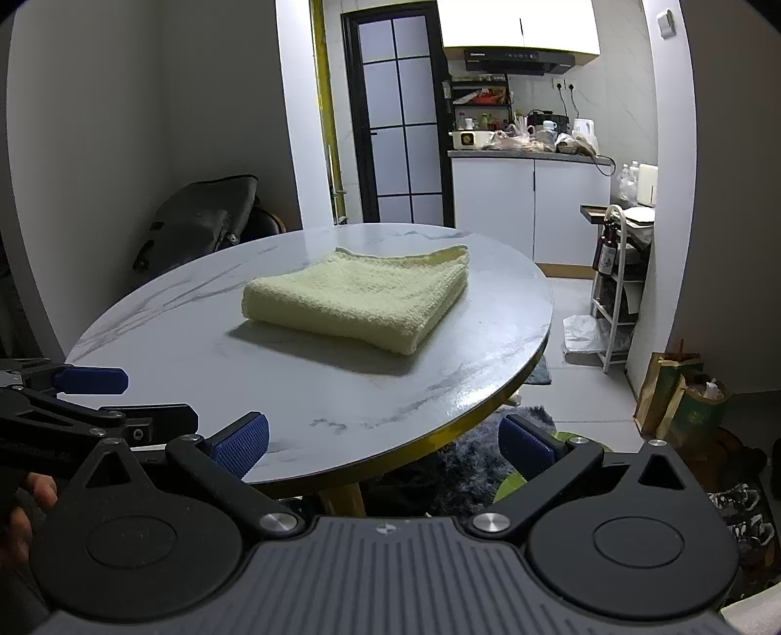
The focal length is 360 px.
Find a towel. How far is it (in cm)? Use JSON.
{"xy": [386, 303], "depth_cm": 27.8}
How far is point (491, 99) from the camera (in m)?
1.99
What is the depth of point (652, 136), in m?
1.81
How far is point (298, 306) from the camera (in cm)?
28.2
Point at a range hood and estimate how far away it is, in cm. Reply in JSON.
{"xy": [511, 60], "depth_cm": 164.0}
